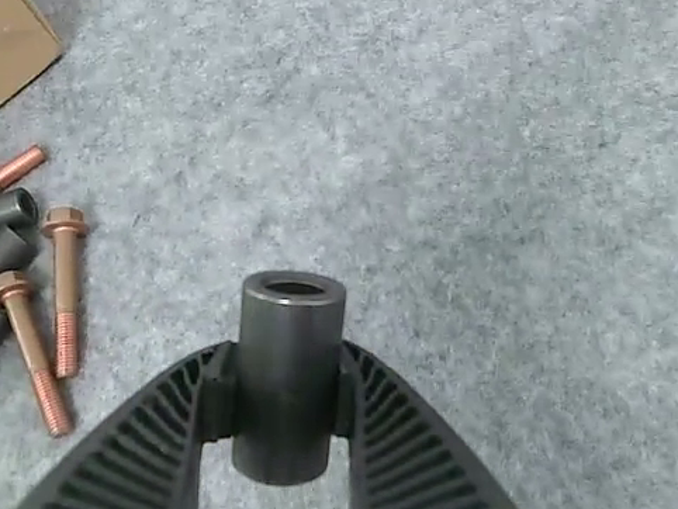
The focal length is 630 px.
[INFO] sensor-to-upright black sleeve at 290,338 distance: 116 mm.
[INFO] pixel 75,435 depth estimate: 253 mm.
[INFO] camera range to pixel 531,332: 243 mm.
